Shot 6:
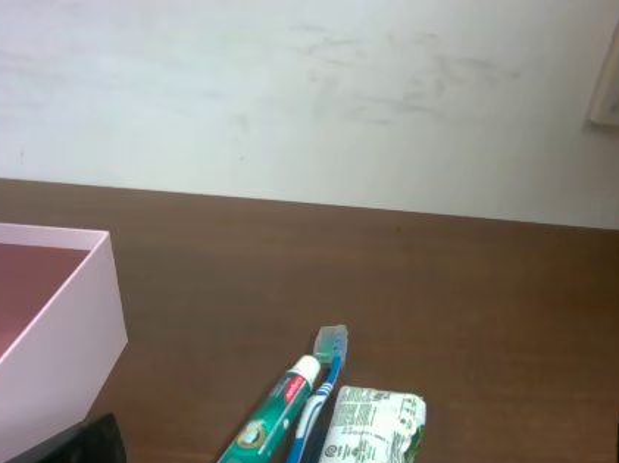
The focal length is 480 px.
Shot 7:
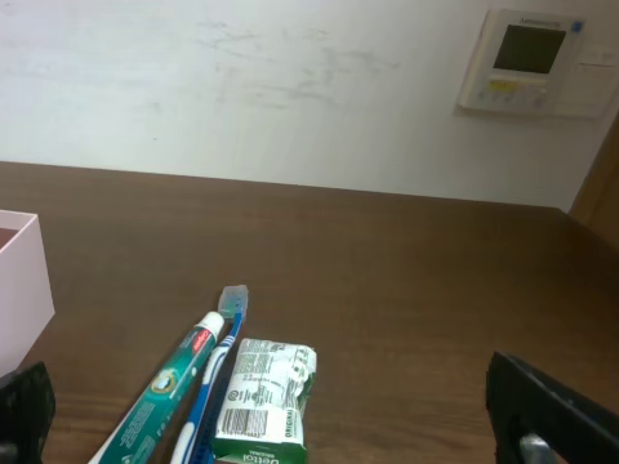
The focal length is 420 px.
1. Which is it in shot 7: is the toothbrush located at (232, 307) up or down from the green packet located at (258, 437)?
up
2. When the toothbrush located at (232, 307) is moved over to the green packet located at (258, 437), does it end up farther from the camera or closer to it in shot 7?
closer
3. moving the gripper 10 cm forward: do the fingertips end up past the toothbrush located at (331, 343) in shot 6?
no
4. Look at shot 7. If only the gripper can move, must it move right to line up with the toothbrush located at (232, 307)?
no
